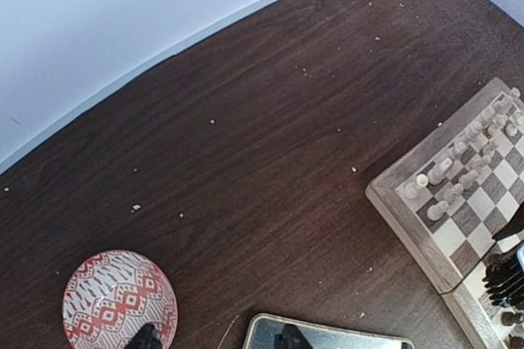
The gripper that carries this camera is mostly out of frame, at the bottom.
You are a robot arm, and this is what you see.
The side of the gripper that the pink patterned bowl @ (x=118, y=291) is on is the left.
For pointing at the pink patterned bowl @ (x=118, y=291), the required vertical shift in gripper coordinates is down.
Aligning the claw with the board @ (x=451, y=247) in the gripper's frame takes 23.9 centimeters to the right and 10.2 centimeters down.
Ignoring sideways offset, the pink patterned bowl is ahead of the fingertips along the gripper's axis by 17.8 centimeters.
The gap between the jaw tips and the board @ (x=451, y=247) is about 30.4 centimeters.
